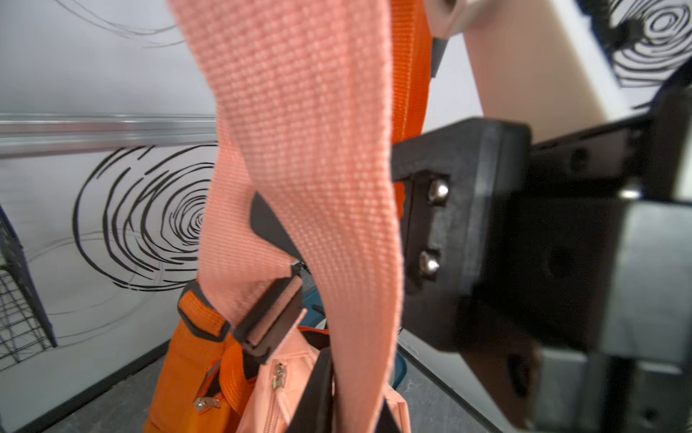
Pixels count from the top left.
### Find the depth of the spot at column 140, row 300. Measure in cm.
Approximately 44.0 cm.

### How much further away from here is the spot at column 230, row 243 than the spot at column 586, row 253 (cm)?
Approximately 5.7 cm.

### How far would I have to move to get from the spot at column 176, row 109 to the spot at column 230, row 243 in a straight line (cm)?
Approximately 34.1 cm.

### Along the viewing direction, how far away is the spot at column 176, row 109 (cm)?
Approximately 34.2 cm.

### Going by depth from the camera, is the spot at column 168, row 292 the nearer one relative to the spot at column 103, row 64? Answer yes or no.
No.

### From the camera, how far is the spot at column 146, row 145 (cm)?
Approximately 33.8 cm.

